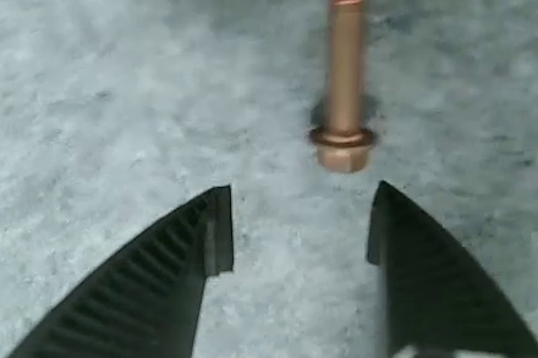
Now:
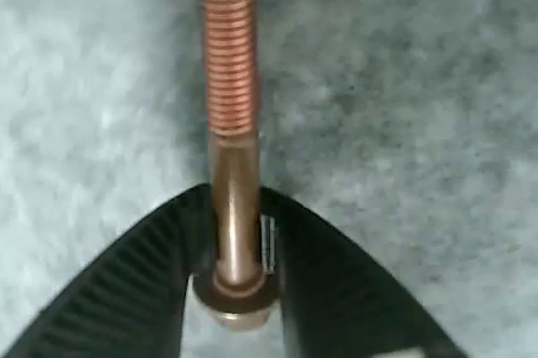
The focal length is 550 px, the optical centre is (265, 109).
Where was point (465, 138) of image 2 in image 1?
[499, 28]
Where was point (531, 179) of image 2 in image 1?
out of view
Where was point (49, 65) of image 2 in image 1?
[191, 65]
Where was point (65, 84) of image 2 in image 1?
[204, 77]
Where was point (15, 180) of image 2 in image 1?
[184, 166]
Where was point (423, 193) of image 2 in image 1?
[486, 85]
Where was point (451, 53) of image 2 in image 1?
out of view
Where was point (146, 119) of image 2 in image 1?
[263, 86]
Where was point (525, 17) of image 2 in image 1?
out of view
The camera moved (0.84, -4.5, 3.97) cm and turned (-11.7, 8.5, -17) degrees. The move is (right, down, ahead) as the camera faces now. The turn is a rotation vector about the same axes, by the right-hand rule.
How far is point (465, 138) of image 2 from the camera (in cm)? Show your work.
Same point in image 1: (499, 28)
Lens distortion: small
With the camera's turn undone = (499, 28) rotated by (11.7, -8.5, 17) degrees = (445, -22)
Shift in y = -22 − 138 = -160 px
Pixels from centre = -22 − 109 = -131 px
Depth = (focal length × move down − pixels from centre × move ahead) / shift = (550 × (-4.5) − (-131) × 3.97) / (-160) = (-2475 − (-520.07)) / (-160) = -1954.93 / (-160) = 12.2 cm
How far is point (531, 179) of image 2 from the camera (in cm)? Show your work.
Same point in image 1: out of view, so can't triangulate
Estimated depth ≈ 12.8 cm
